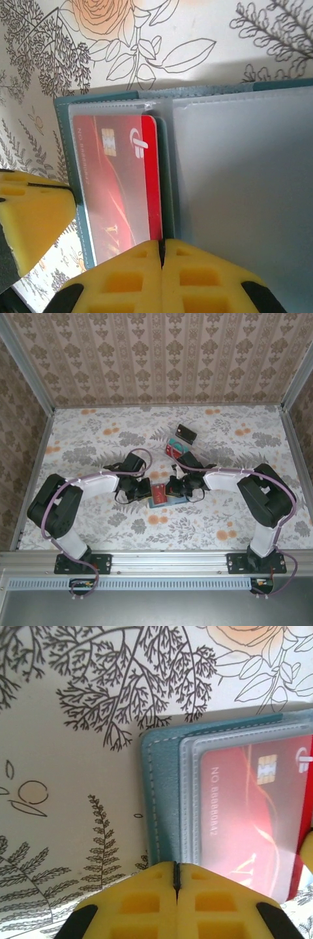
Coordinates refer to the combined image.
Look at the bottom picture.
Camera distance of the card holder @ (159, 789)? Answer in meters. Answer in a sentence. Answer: From the viewpoint of this photo, the card holder @ (159, 789) is 0.083 m away.
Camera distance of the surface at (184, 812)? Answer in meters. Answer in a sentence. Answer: From the viewpoint of this photo, the surface at (184, 812) is 0.088 m away.
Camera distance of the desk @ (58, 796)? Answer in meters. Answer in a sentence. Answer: From the viewpoint of this photo, the desk @ (58, 796) is 0.076 m away.
